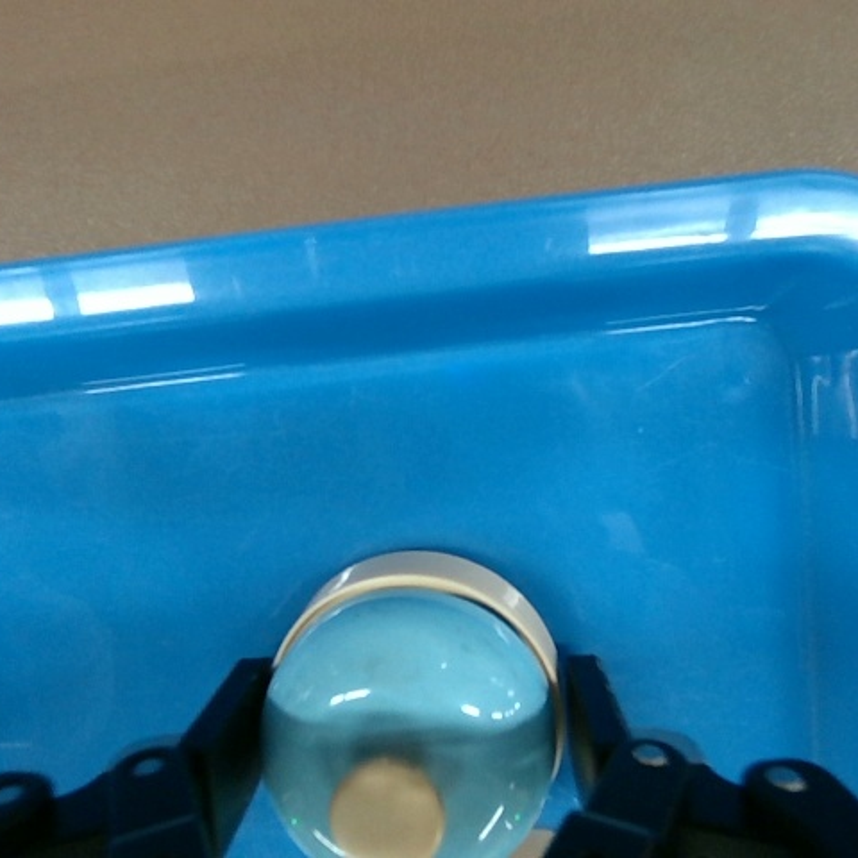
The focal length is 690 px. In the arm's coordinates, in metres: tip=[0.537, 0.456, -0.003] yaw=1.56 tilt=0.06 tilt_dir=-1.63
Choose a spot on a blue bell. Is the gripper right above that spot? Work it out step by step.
Blue bell: pixel (417, 698)
Spot straight below the gripper: (417, 683)
Error right in the picture ~ 0.005 m
Error up in the picture ~ 0.019 m (measured in the arm's xy plane; from this camera angle, the point appears below the landing spot)
Picture right, in the arm's axes = (cos(yaw), sin(yaw)) = (cos(1.56), sin(1.56)) = (0.011, 1.000)
Picture up, in the arm's axes = (-sin(yaw), cos(yaw)) = (-1.000, 0.011)
Move = error right * picture right + error up * picture up = 0.005 * (0.011, 1.000) + 0.019 * (-1.000, 0.011) = (-0.019, 0.005) m
Goal = tip + move = (0.537, 0.456) + (-0.019, 0.005) = (0.518, 0.461) m
Length of the move = sqrt((-0.019)**2 + 0.005**2) = 0.01965 m
Lined up (within 0.02 m)? 0.01965 < 0.02, so yes
